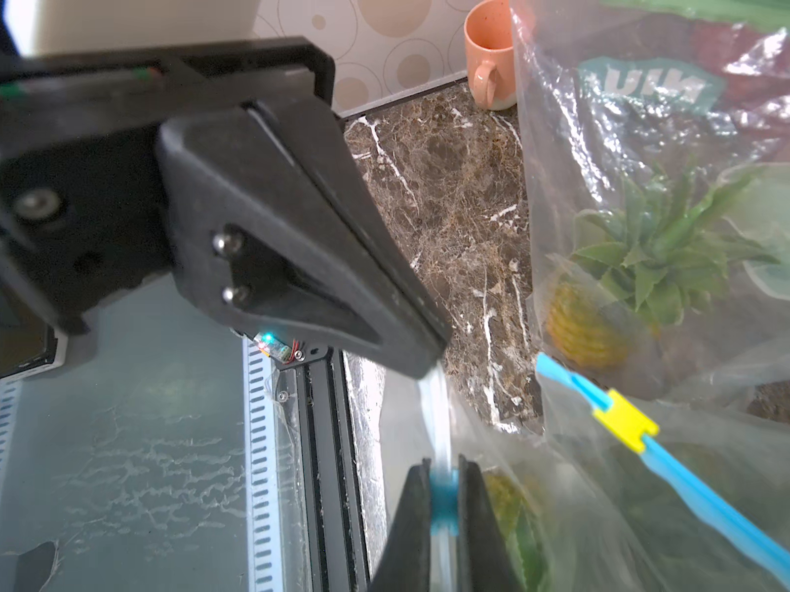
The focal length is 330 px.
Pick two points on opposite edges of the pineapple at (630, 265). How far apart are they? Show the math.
Real size ≈ 15.3 cm
Opposite edges: (546, 316), (733, 204)
Size in pixels = √((733 − 546)² + (316 − 204)²) = 218 px
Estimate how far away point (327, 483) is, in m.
0.37
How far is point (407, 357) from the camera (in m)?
0.10
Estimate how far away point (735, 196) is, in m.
0.16
